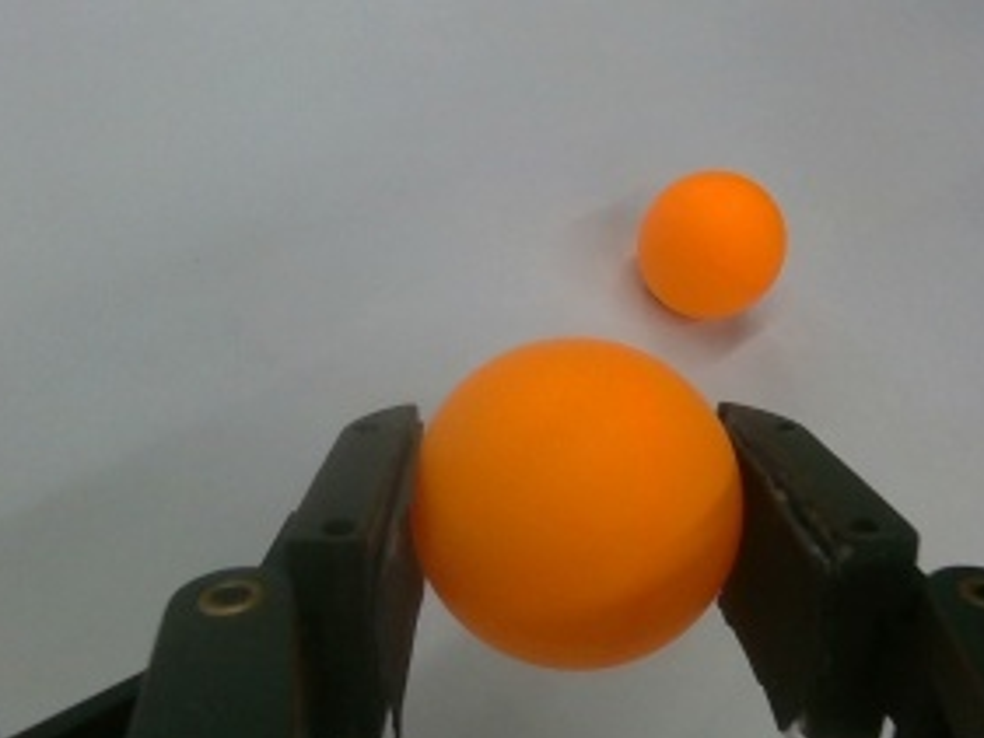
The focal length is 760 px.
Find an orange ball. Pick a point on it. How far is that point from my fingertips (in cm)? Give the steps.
Where the fingertips would meet: pixel (559, 470), depth: about 11.4 cm
Orange ball: pixel (579, 477), depth: about 7.4 cm
Ahead = object depth - fingertip depth = 7.4 - 11.4 = -4.0 cm
Right of the fingertips: about -0.1 cm
Down from the fingertips: about -0.2 cm
Total distance = sqrt(ahead^2 + right^2 + down^2) = sqrt((-4.0)^2 + (-0.1)^2 + (-0.2)^2) = 4.0 cm
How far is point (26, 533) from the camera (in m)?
0.15
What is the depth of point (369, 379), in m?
0.18
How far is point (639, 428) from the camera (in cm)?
7.6
